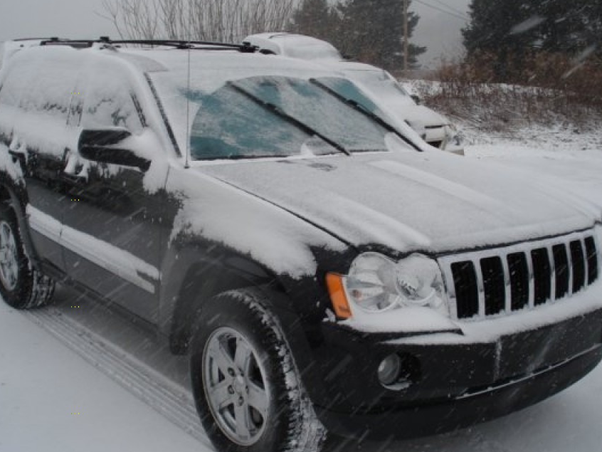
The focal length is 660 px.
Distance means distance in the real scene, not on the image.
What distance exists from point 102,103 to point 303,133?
1.14 metres

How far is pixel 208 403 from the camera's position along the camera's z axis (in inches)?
114

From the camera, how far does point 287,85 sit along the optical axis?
12.8 feet

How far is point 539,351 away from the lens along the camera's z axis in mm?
2530

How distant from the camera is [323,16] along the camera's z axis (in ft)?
88.3

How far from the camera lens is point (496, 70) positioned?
3022 cm

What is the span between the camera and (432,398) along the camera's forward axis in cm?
239

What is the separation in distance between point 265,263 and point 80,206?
5.33 ft

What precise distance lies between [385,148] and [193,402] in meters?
1.80

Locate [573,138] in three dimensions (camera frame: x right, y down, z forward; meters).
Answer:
(7.20, -2.31, 17.53)

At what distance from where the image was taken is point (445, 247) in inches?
96.2

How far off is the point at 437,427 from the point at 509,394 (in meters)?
0.33

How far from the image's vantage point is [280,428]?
252cm

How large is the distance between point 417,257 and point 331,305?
1.19ft

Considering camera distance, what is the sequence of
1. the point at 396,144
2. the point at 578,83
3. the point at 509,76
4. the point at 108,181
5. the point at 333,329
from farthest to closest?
1. the point at 509,76
2. the point at 578,83
3. the point at 396,144
4. the point at 108,181
5. the point at 333,329

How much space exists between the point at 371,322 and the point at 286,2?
2296cm

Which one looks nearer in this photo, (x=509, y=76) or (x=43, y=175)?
(x=43, y=175)

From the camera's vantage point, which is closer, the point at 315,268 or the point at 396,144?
the point at 315,268

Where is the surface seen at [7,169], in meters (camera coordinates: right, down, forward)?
(-2.02, -0.39, 4.53)

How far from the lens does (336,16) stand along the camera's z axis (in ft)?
94.7

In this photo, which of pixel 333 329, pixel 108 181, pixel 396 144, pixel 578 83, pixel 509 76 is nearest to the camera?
pixel 333 329

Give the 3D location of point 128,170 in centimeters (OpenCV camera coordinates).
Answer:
(-86, -28, 327)

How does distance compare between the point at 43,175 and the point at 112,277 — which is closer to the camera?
the point at 112,277
